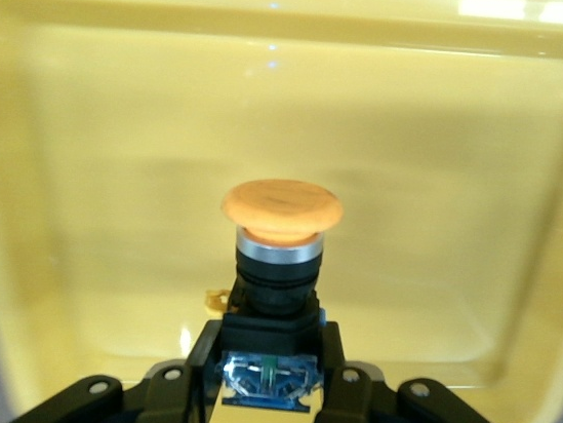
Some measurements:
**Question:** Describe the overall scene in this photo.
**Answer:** A black gripper with a round orange tip on a silver and black mount points into a glossy yellow tray. Dark jointed arms spread out on both sides at the bottom, with a clear blue part between them. The visible tray floor looks mostly empty, with some light reflecting off its surface.

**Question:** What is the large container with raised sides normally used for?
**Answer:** Holding or carrying items

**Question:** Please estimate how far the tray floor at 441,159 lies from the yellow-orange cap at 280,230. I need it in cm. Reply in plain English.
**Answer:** The distance is about 12.8 cm.

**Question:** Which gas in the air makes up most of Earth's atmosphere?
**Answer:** Nitrogen

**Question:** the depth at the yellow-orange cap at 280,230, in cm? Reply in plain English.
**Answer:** 12.7 cm, roughly.

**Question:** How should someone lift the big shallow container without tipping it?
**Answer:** Hold opposite sides and keep it level

